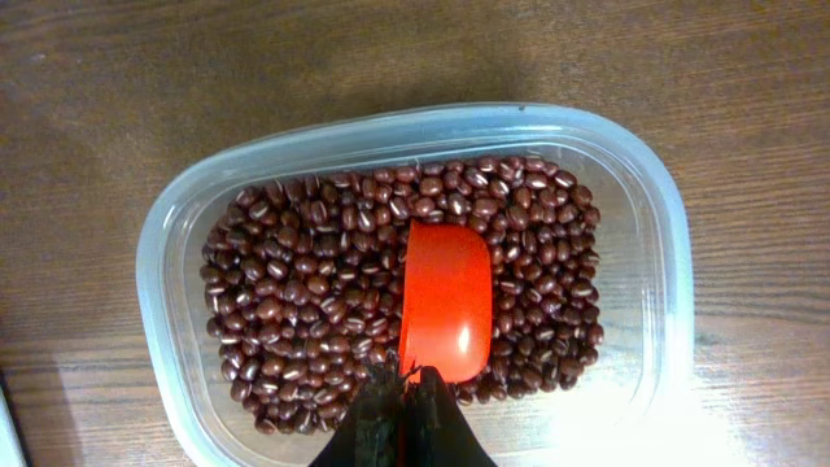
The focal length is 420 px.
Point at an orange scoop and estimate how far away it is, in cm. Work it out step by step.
Location: (448, 287)
Opposite edges: (404, 300), (491, 306)
Size in pixels = √((491 - 404)² + (306 - 300)²) = 87 px
Real size ≈ 2.7 cm
Distance from the camera = focal length × real size / size in pixels = 420 × 2.7 / 87 = 13.0 cm
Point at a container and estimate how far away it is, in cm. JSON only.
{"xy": [549, 428], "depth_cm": 20.3}
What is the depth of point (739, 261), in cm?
18.6
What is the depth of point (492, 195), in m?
0.142
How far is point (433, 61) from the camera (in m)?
0.182
